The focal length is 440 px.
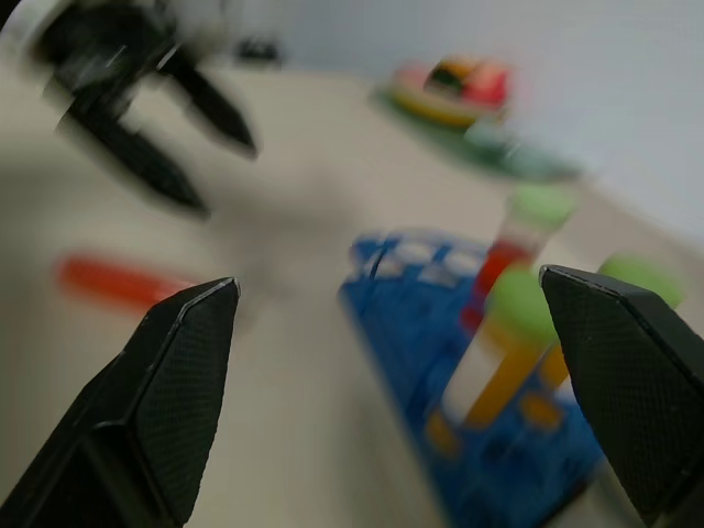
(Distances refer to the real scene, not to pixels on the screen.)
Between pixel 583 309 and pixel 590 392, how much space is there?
1.6 centimetres

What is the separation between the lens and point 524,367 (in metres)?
0.17

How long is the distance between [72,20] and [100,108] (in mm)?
36

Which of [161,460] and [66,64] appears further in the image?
[66,64]

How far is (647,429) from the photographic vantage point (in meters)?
0.07

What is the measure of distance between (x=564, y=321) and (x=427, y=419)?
0.462 ft

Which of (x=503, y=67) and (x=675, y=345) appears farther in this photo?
(x=503, y=67)

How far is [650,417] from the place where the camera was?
0.07 meters

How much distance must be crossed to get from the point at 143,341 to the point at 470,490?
17.7 cm

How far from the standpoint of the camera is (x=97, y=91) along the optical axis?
7.72 inches

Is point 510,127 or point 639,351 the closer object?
point 639,351

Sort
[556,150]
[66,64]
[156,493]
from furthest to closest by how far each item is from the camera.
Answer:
1. [556,150]
2. [66,64]
3. [156,493]

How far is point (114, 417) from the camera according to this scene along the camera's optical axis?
0.06m

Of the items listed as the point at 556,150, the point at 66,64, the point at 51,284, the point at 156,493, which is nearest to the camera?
the point at 156,493

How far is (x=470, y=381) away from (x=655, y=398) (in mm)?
132

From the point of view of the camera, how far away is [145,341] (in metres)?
0.07

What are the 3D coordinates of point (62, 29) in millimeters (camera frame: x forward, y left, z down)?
(184, 122, -100)

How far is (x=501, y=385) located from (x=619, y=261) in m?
0.08

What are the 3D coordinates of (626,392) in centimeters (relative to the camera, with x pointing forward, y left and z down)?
(7.1, -4.6, 2.1)

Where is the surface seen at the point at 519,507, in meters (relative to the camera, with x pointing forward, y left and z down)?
(0.172, -0.070, 0.098)

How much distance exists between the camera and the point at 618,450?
7.3 centimetres

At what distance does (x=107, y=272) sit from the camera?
26.1cm

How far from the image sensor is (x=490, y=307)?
175 millimetres
